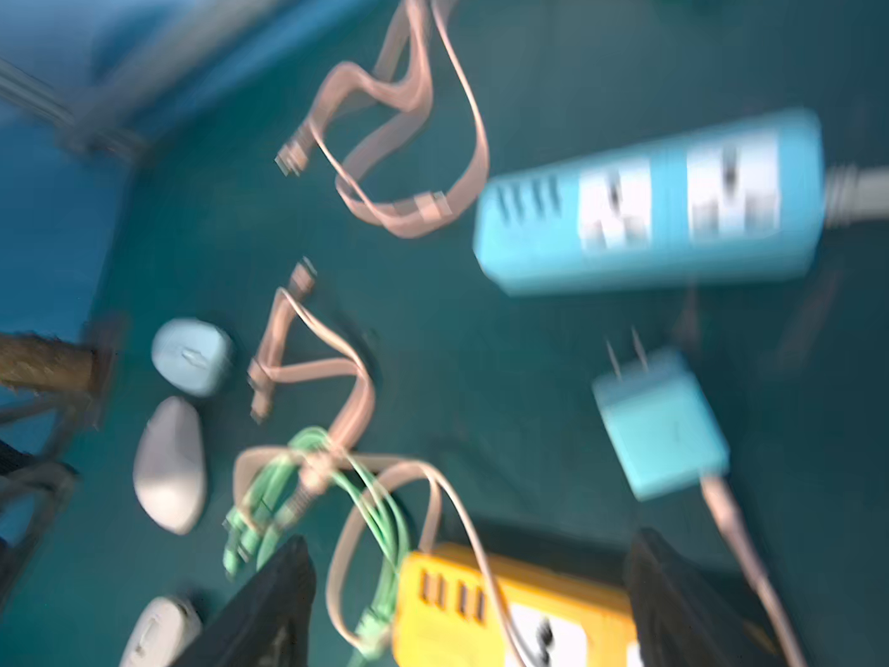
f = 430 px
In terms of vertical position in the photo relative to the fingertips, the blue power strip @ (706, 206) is further up.
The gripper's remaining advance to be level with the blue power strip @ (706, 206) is 13.3 cm.
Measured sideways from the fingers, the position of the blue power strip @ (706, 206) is 11.0 cm right.
